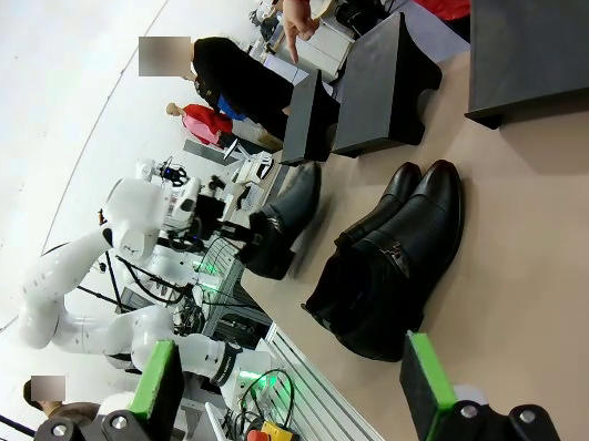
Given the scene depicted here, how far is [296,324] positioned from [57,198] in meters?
4.280

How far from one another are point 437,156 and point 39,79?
181.07 inches

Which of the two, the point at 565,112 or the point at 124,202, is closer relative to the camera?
the point at 565,112

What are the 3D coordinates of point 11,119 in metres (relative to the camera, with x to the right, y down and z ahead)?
(-3.157, -1.183, 3.630)

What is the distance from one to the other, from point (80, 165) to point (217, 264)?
9.013 ft

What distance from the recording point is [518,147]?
1.388 ft

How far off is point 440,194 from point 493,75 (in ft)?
0.525

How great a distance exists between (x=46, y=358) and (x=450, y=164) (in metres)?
4.657

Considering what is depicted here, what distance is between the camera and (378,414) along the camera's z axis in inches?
17.44

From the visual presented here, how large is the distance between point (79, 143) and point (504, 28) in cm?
456.8

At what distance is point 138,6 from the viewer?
12.724 feet

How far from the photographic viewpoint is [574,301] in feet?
0.937

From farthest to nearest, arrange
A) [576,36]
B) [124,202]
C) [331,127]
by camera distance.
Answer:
[331,127] > [124,202] > [576,36]

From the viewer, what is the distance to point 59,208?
409.8cm

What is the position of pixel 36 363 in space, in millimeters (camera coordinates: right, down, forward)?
(-2794, 1539, 3521)

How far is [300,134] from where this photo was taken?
41.44 inches

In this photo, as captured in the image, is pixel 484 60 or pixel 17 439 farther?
pixel 17 439

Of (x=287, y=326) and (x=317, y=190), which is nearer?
(x=287, y=326)

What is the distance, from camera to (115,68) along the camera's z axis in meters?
3.990

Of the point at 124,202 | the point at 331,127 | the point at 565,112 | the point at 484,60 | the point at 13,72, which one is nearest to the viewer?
the point at 565,112

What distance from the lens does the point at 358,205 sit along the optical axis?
752mm

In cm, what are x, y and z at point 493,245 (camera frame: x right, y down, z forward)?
(22.0, 2.6, 40.8)

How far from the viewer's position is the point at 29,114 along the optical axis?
12.178ft
